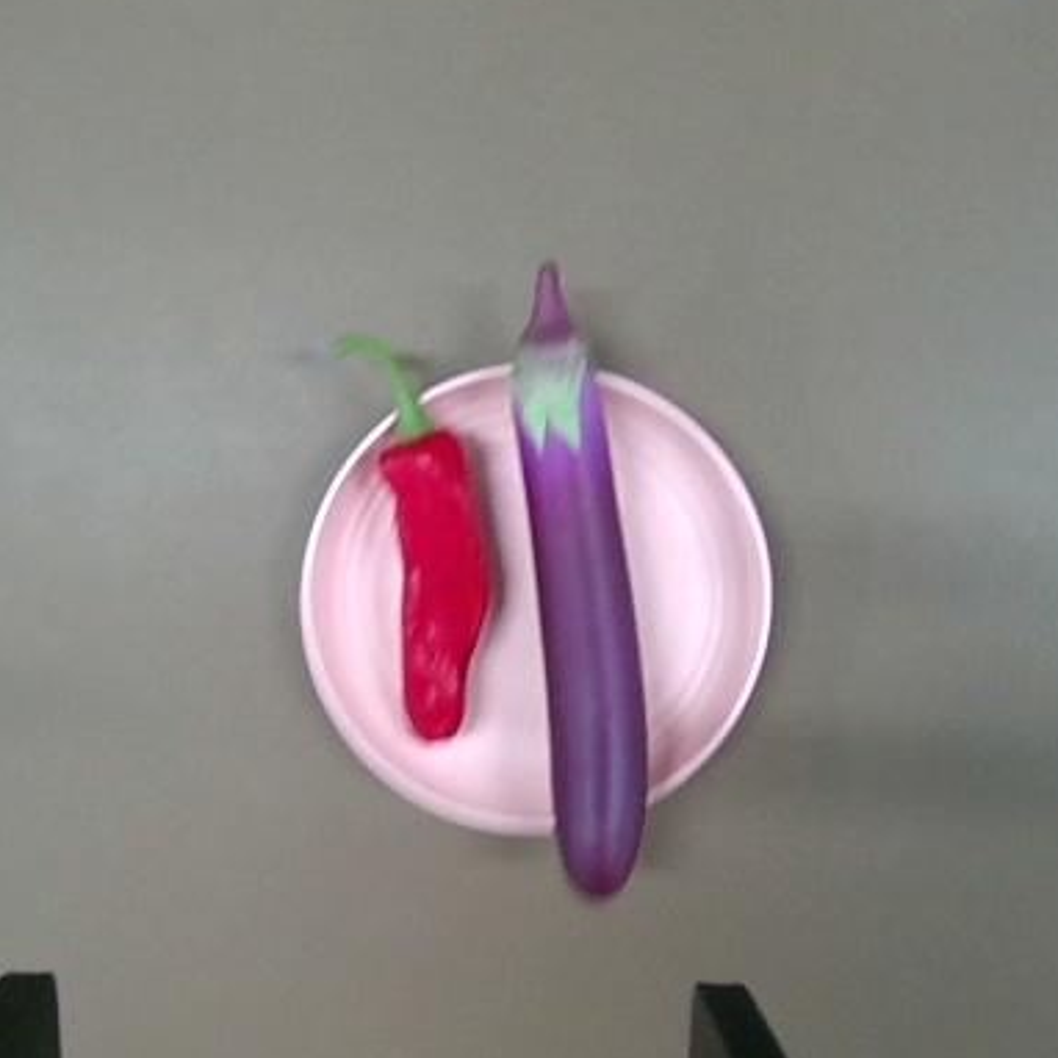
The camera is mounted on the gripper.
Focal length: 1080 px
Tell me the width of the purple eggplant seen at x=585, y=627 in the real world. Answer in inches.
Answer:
1.4 in
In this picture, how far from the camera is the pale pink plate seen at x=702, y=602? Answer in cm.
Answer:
46.5 cm
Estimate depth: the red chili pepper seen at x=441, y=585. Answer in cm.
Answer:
44.3 cm
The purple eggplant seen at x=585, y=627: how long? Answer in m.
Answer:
0.252 m
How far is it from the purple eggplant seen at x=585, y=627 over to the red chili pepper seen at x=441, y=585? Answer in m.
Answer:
0.063 m
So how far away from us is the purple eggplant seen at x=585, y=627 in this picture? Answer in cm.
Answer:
42.0 cm
